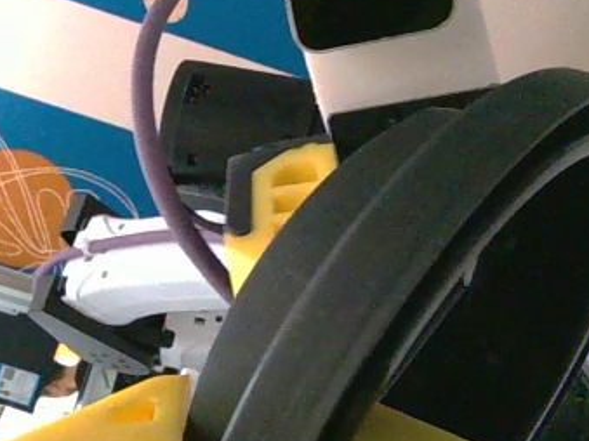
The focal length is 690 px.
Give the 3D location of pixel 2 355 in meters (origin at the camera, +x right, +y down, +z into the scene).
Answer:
(-0.414, 0.191, 0.949)

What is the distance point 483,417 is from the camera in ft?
0.446

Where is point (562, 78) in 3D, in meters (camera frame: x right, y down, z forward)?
(0.032, -0.017, 0.083)

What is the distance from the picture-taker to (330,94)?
0.605 feet

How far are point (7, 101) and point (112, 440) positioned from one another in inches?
29.73

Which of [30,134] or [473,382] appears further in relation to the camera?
[30,134]

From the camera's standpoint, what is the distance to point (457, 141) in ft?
0.227

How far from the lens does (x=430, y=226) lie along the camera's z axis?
0.206 feet

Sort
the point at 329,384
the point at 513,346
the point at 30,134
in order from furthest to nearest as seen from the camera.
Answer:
the point at 30,134 > the point at 513,346 > the point at 329,384

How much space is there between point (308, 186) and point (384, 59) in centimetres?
4.5

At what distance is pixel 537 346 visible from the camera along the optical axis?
0.133 metres

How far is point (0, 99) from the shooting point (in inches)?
29.27

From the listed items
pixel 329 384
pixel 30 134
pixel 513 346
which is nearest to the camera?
pixel 329 384

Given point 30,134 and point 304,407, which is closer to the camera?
point 304,407

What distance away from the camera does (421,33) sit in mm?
178

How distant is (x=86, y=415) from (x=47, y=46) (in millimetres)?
719

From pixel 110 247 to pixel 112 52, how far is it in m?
0.366

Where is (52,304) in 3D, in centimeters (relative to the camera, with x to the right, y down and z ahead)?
(-15.9, 5.5, 44.2)

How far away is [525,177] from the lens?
0.232 feet

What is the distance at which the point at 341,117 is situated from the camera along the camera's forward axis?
18.5 centimetres

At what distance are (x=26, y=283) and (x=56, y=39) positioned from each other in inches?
12.38

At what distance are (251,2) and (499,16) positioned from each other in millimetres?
265

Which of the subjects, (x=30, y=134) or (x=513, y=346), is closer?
(x=513, y=346)
